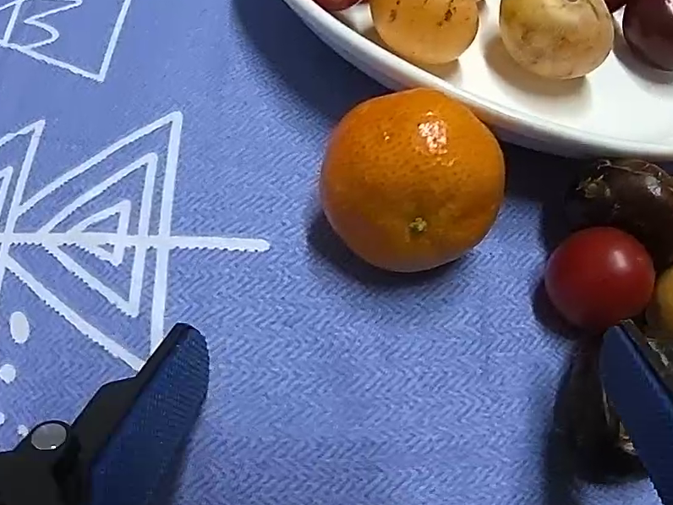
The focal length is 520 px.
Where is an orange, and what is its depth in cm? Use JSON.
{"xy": [414, 171], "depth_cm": 11.9}
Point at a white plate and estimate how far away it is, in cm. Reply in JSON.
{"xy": [621, 110], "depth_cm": 19.9}
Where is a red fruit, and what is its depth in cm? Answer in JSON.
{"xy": [598, 278], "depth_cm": 13.0}
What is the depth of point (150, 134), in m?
0.157
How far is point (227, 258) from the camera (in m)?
0.139
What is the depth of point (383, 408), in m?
0.124
